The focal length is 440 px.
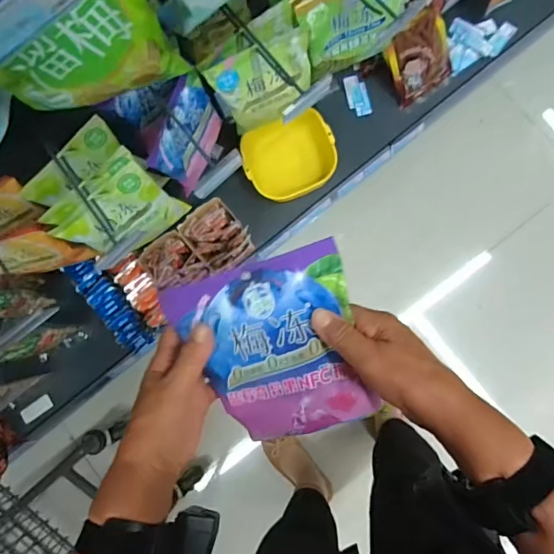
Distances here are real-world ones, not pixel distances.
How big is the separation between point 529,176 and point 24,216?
52.65 inches

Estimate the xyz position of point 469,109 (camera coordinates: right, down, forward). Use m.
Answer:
(0.560, -0.489, 1.283)

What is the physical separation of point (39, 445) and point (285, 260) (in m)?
1.056

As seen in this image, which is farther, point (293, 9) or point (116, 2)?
point (293, 9)

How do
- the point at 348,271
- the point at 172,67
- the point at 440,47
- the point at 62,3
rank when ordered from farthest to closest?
the point at 348,271
the point at 440,47
the point at 172,67
the point at 62,3

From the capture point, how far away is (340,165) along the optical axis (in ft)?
3.733

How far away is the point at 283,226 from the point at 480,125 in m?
0.689

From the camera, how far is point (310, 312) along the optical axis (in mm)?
384

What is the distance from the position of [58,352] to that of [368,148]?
952 mm

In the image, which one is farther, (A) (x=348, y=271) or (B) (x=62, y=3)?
(A) (x=348, y=271)

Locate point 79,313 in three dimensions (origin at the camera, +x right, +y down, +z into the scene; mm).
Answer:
(-519, 96, 1158)

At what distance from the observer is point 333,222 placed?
5.191 ft

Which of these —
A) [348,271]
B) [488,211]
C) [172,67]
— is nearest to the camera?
[172,67]

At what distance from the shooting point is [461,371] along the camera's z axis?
1846 mm

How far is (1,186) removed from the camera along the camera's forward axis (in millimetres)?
698

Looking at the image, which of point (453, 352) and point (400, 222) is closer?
point (400, 222)

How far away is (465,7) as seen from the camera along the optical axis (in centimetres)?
110.3

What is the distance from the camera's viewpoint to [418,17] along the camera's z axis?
0.974 meters

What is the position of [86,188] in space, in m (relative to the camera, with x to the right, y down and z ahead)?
(-0.290, -0.134, 0.672)

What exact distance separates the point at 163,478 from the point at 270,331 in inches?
5.89

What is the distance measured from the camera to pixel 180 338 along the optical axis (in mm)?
404

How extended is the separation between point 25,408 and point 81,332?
0.232 meters

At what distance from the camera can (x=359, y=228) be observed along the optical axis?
1.567 meters
